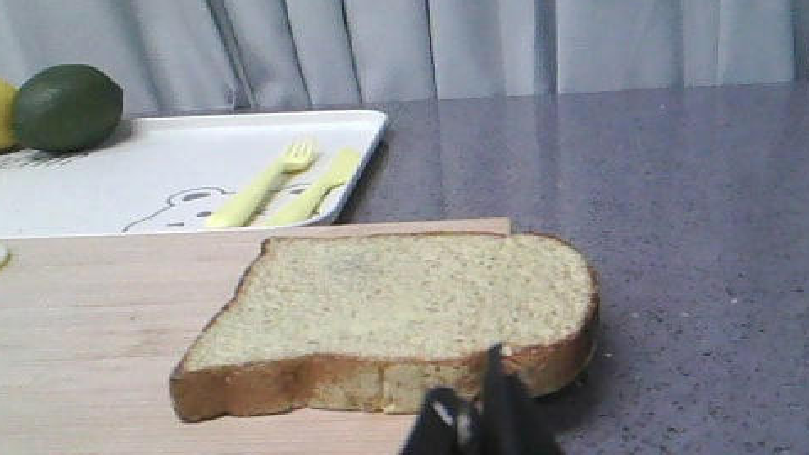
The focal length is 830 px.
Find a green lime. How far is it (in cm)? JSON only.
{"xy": [68, 108], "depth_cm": 63.5}
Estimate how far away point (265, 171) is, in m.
0.549
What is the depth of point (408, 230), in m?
0.422
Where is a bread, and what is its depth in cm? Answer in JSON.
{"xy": [337, 322], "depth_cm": 29.5}
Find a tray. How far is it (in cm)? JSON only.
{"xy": [166, 171], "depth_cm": 60.0}
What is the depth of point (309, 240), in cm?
37.2
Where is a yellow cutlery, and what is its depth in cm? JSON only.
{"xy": [300, 154], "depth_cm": 59.6}
